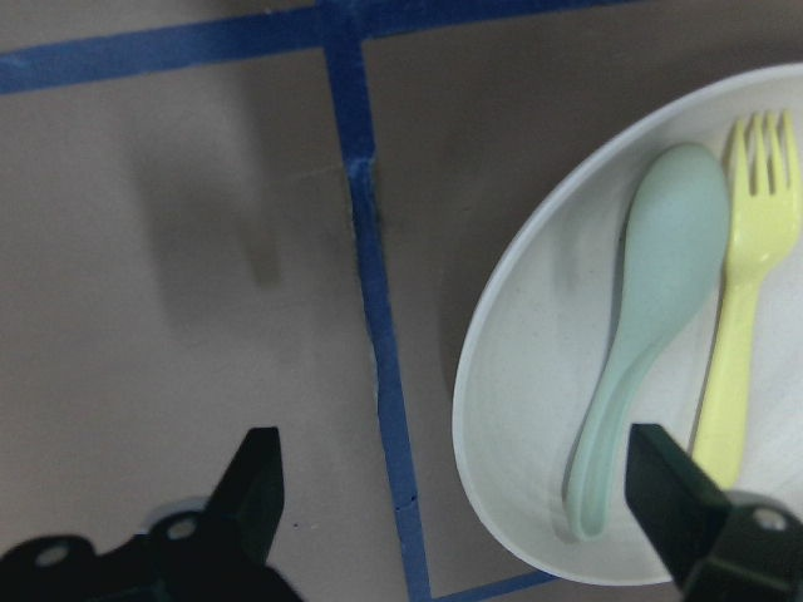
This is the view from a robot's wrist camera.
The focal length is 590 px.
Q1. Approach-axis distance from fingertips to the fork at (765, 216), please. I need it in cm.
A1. Around 4.1 centimeters to go.

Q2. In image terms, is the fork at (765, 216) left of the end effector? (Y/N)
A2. N

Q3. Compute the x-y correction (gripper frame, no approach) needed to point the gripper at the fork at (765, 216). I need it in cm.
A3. To center the fork at (765, 216) on the tool axis, the gripper moves 10.0 centimeters to the right and 5.8 centimeters up.

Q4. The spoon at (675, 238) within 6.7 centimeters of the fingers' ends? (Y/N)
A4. N

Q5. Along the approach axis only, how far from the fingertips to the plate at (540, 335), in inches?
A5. Close to 2.2 inches.

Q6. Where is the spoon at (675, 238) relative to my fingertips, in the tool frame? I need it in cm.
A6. Go 6.9 centimeters to the right, 5.2 centimeters up and 3.5 centimeters forward.

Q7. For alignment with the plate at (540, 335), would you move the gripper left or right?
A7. Right, no doubt.

